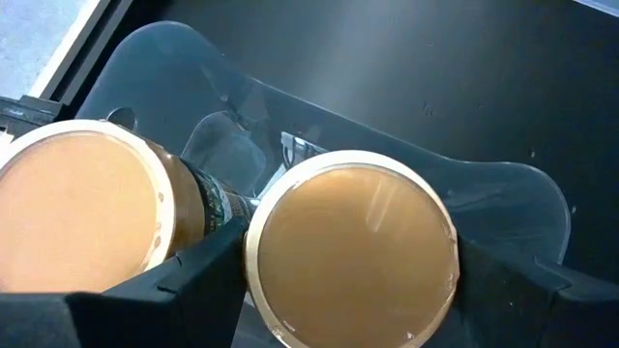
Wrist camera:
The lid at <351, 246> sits 0.021 metres from the gripper's fingertips.
